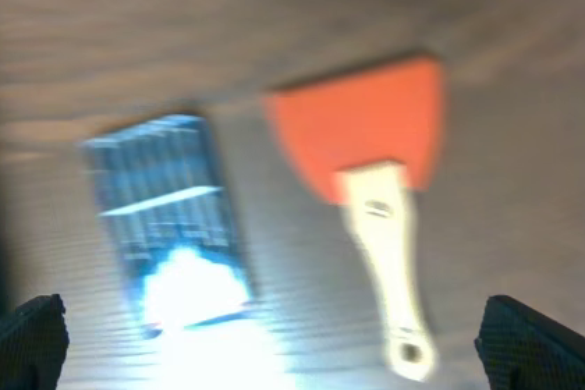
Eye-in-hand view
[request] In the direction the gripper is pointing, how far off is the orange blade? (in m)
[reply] 0.186
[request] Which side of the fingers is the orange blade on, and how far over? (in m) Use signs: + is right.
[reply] 0.054
